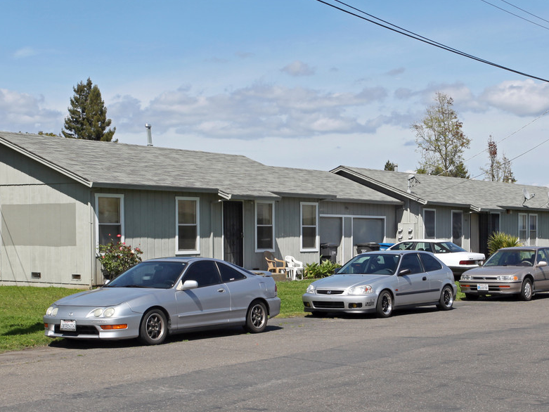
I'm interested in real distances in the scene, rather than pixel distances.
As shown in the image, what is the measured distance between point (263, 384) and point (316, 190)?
20119 millimetres

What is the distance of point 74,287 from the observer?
70.9ft

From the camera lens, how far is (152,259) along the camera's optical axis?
46.0 feet

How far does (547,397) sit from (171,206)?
16811 millimetres

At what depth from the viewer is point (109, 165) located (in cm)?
2340

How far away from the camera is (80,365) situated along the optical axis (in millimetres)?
10598

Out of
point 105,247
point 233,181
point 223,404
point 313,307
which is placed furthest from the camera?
point 233,181

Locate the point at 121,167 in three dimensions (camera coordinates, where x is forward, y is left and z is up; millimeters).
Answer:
(23500, 4536, 1139)

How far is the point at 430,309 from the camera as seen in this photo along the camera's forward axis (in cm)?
1905

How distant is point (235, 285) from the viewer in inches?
549

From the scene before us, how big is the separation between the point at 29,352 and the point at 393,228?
23.4 meters

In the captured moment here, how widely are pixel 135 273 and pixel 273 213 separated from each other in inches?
533

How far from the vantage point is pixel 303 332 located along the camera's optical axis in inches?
561

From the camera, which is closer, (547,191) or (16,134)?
(16,134)

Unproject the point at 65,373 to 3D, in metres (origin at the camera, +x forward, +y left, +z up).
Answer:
(9.97, 2.65, -2.13)

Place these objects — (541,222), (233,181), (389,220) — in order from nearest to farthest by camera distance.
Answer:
(233,181) < (389,220) < (541,222)

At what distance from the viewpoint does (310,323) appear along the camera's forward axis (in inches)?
624

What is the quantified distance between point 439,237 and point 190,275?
23.5 metres

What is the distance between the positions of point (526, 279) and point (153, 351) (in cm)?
1263

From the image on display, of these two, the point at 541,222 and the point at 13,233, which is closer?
the point at 13,233

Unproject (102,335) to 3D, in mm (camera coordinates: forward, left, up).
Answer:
(12020, 2618, -1978)

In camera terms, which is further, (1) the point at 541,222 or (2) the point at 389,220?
(1) the point at 541,222

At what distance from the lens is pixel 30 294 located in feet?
66.5
